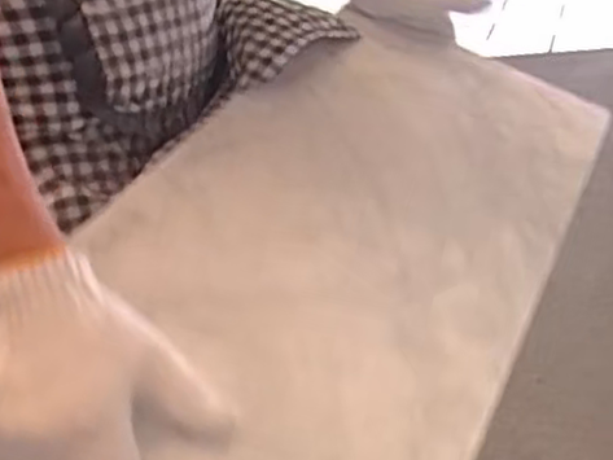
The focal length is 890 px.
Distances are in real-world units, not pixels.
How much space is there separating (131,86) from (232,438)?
346 millimetres

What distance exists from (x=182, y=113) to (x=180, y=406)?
36.5cm

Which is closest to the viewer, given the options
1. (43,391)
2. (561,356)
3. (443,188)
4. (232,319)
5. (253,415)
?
(43,391)

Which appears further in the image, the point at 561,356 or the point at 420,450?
the point at 561,356

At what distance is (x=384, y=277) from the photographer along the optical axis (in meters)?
0.655

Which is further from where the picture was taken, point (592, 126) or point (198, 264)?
point (592, 126)

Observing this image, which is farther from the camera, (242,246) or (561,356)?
(561,356)

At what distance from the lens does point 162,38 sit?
0.766m

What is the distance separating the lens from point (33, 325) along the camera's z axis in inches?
19.54

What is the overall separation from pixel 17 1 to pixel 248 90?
19.1 centimetres

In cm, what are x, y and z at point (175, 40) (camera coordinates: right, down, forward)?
(-10.8, -15.8, 77.9)

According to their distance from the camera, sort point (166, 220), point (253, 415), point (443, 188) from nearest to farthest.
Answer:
point (253, 415) → point (166, 220) → point (443, 188)

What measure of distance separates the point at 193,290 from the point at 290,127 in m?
0.212

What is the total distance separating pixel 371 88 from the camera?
2.751ft

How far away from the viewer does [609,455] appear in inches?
53.52

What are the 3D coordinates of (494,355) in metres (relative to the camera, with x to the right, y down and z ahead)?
(0.132, 0.088, 0.609)

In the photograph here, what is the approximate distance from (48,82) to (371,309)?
0.305 metres

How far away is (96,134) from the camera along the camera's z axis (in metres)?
0.744

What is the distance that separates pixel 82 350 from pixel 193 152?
25.3cm

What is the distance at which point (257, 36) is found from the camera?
81.6 centimetres

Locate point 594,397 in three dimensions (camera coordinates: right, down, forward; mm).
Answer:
(513, 298, 1521)

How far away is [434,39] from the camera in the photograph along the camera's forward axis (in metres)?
0.927

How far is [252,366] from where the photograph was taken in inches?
22.64
